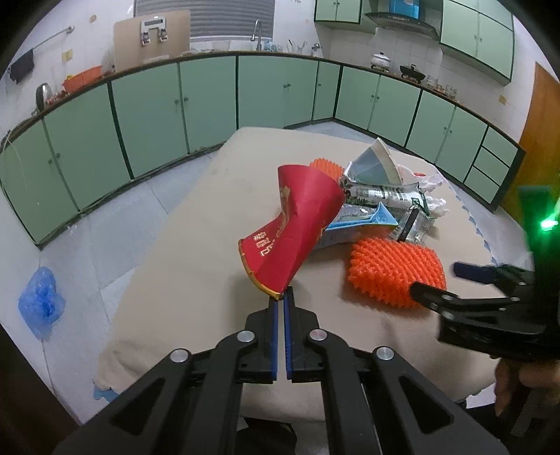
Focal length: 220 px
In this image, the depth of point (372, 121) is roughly 1925 millimeters.
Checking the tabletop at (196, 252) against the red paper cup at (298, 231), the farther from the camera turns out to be the tabletop.
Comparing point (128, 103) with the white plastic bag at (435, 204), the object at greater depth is point (128, 103).
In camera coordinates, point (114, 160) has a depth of 960 millimeters.
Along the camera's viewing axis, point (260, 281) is 114 millimeters out.
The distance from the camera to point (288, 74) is 1443 millimeters.
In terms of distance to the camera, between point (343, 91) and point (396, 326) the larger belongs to point (343, 91).
